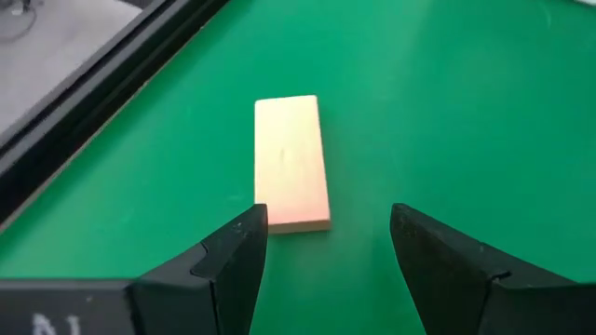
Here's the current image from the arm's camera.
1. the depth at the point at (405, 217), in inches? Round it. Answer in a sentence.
The distance from the camera to the point at (405, 217) is 4 inches.
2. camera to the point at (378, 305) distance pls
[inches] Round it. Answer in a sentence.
The depth of the point at (378, 305) is 5 inches.
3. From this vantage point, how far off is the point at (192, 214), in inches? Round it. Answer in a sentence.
The camera is separated from the point at (192, 214) by 5 inches.
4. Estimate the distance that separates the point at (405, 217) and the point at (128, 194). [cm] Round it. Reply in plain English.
Straight-line distance, the point at (405, 217) to the point at (128, 194): 12 centimetres.
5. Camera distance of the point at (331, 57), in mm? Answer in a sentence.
The point at (331, 57) sits 170 millimetres from the camera.
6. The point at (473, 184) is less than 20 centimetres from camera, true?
Yes
